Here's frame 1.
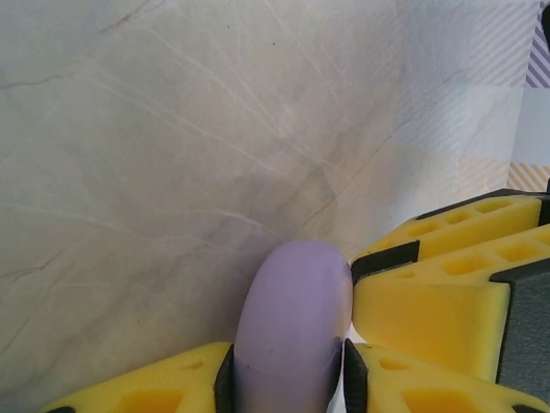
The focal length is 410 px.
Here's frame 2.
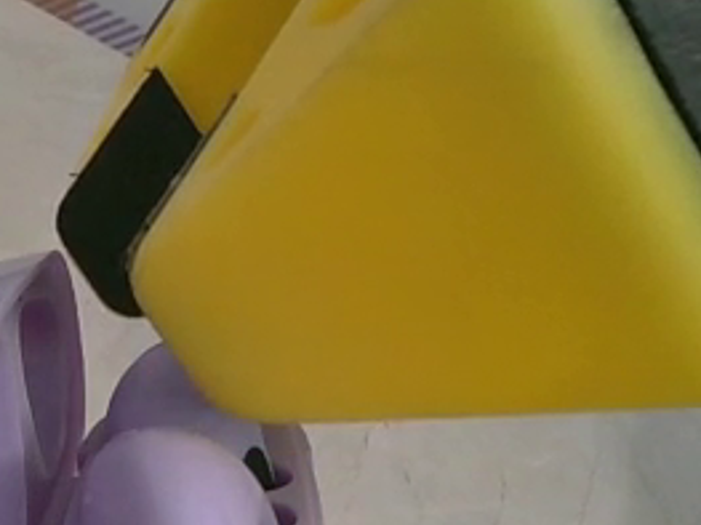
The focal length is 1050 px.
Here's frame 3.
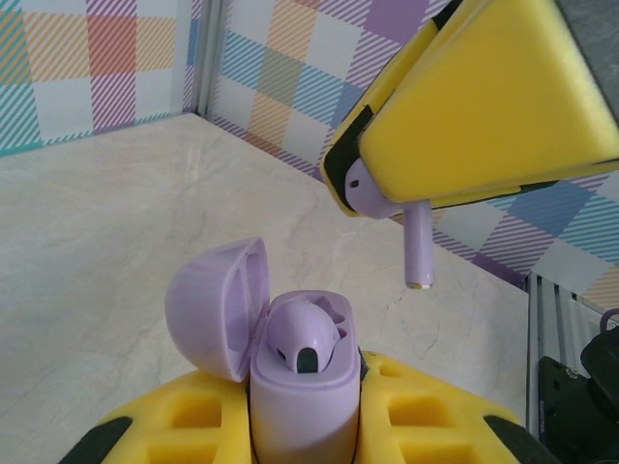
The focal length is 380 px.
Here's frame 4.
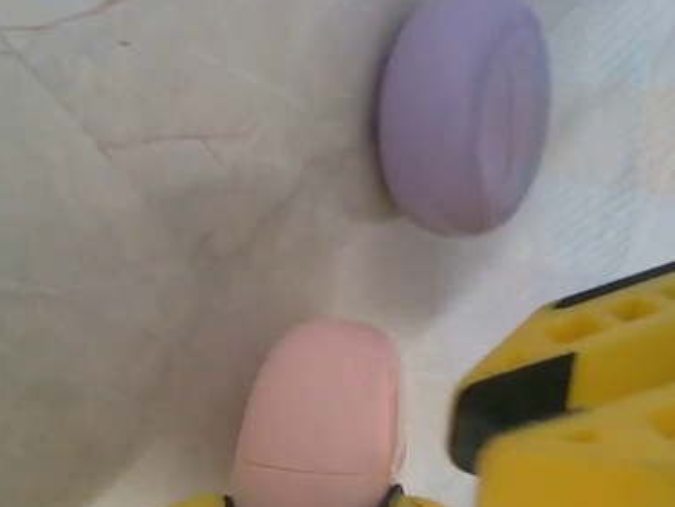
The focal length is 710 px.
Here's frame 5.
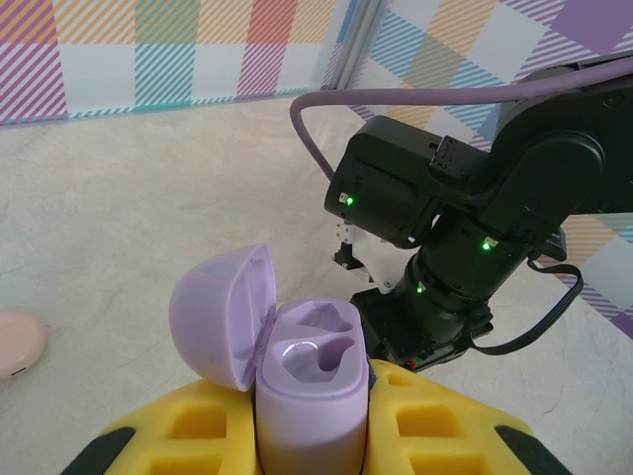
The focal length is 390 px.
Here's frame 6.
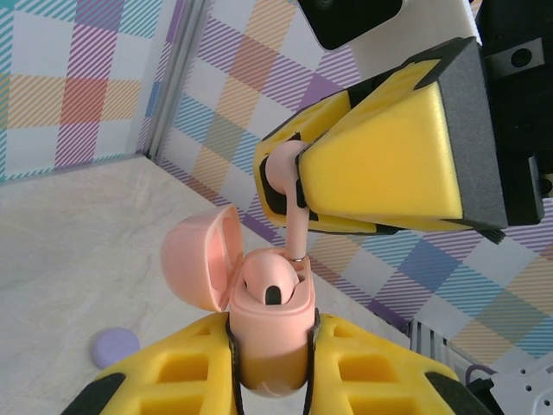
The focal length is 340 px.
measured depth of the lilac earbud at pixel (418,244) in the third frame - 8.4 cm
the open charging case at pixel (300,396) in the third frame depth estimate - 5.9 cm
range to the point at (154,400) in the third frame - 6.4 cm
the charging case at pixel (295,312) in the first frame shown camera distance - 8.5 cm
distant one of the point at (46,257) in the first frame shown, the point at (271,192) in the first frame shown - the point at (271,192) in the first frame shown
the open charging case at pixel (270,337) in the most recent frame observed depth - 7.1 cm
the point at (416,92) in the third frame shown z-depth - 6.7 cm
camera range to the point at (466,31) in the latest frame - 13.5 cm
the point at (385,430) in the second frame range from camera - 50.8 cm
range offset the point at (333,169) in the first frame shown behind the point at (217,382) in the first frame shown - 5.0 cm
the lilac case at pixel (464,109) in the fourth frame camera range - 12.7 cm
